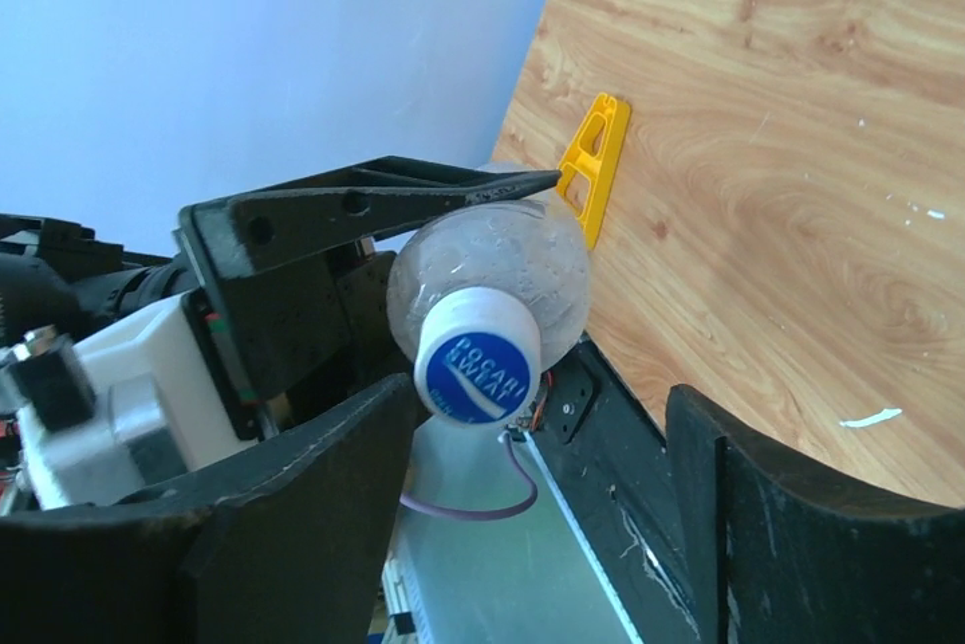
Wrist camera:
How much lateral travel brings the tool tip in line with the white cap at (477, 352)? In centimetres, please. Best guess: 1.3 centimetres left.
